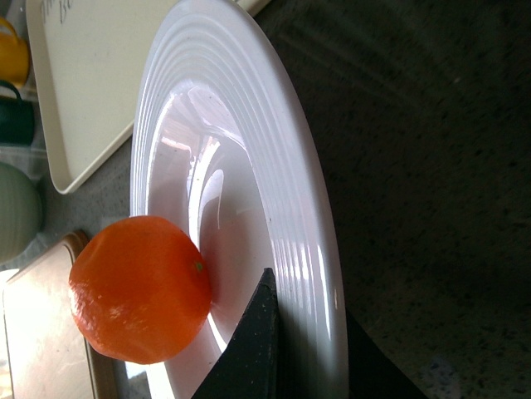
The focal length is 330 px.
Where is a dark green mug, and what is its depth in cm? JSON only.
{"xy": [17, 120], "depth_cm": 41.9}
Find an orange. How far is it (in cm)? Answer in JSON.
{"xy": [141, 293], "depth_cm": 13.6}
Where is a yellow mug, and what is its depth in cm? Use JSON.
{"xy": [13, 46], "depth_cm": 42.9}
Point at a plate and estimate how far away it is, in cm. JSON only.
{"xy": [226, 165], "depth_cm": 15.8}
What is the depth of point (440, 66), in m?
0.13
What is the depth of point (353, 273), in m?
0.15
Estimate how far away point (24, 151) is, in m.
0.46
